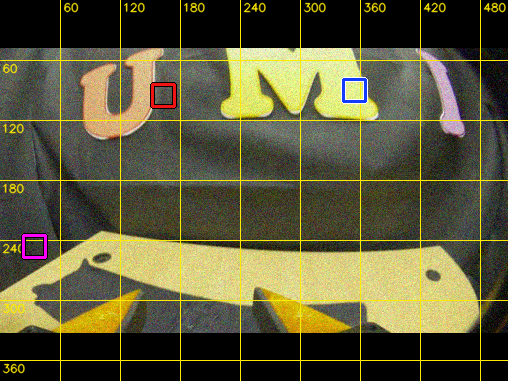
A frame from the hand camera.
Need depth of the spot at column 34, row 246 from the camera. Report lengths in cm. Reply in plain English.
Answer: The spot at column 34, row 246 appears at a camera distance of 39.9 cm.
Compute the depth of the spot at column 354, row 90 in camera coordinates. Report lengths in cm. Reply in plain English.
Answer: The spot at column 354, row 90 is at a depth of 40.9 cm.
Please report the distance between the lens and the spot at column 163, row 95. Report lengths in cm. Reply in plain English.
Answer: Looking through the camera, the spot at column 163, row 95 is about 44.5 cm away.
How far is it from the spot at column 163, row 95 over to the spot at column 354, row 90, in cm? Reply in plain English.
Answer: distance from the spot at column 163, row 95 to the spot at column 354, row 90 is roughly 45.8 cm
